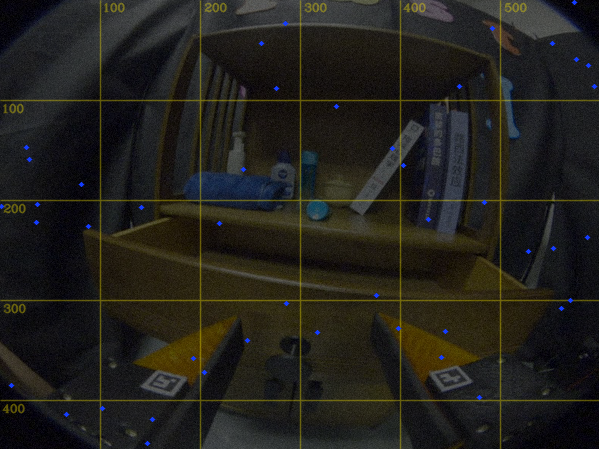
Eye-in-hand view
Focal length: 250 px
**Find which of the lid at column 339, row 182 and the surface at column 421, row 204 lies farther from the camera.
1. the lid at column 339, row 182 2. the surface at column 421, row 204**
1.

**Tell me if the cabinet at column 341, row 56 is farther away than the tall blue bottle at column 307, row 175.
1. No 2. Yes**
1.

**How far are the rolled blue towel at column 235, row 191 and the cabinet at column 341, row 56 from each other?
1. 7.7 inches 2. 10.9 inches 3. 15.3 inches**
3.

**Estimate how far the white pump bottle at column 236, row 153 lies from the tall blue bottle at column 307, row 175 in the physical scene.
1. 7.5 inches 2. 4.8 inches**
1.

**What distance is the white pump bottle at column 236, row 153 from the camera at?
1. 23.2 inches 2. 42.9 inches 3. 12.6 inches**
1.

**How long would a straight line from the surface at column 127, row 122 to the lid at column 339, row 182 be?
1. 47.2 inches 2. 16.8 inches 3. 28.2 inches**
3.

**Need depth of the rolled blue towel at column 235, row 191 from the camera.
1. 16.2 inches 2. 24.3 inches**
1.

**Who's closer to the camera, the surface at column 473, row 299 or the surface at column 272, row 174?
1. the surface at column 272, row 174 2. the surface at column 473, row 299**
2.

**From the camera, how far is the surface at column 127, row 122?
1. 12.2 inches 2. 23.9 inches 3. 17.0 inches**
2.

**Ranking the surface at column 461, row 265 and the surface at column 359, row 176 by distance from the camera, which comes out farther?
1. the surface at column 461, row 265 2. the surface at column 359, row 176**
2.

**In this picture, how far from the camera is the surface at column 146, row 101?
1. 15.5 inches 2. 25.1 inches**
2.

